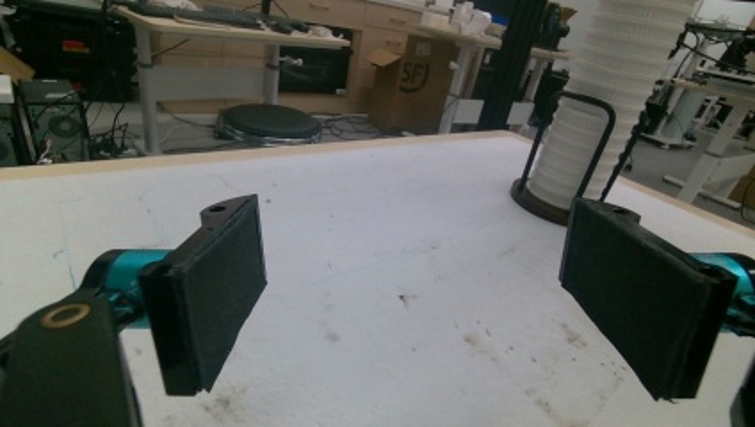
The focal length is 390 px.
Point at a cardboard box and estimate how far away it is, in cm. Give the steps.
Position in the image: (415, 73)
Edges: (407, 130), (413, 35)
Size in pixels = sqrt((413 - 407)**2 + (130 - 35)**2) = 95 px
Actual size ~ 63.5 cm
Depth = focal length * actual size / size in pixels = 390 * 63.5 / 95 = 260.7 cm
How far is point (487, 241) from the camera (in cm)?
35.3
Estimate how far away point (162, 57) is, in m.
1.929
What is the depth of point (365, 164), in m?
0.463
